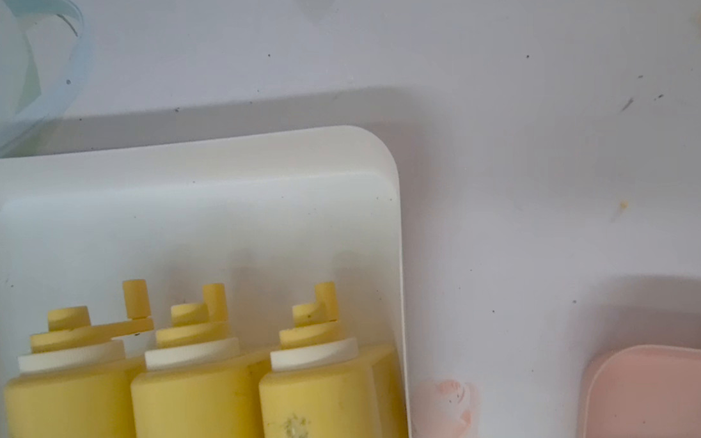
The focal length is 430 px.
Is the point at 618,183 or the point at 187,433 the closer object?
the point at 187,433

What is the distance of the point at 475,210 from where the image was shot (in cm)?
23.4

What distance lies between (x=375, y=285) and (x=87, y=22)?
0.757 feet

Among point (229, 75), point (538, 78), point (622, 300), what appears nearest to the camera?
point (622, 300)

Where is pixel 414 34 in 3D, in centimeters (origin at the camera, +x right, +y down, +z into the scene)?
(3.9, -9.5, 25.7)

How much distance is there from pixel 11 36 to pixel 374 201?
9.72 inches

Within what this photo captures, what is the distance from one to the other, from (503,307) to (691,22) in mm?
174

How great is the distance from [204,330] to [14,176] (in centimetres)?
18.2

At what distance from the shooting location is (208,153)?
10.35 inches

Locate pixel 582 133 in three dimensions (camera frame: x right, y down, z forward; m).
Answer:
(0.126, -0.044, 0.222)

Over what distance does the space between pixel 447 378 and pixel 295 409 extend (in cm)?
10.0

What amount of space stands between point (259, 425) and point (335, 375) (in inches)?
1.82

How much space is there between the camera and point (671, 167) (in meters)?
0.206

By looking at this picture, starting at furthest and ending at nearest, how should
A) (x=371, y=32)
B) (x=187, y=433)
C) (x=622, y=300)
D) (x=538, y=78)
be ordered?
1. (x=371, y=32)
2. (x=538, y=78)
3. (x=622, y=300)
4. (x=187, y=433)

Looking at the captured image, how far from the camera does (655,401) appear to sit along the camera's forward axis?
189 millimetres

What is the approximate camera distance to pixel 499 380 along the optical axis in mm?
217

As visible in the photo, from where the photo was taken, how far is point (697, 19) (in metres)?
0.212

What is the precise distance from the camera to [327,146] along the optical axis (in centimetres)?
24.2

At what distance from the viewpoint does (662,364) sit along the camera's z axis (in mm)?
191

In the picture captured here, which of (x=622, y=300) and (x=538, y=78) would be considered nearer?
(x=622, y=300)

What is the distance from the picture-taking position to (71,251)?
30.3cm

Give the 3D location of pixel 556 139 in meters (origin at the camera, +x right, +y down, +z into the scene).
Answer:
(0.113, -0.041, 0.226)
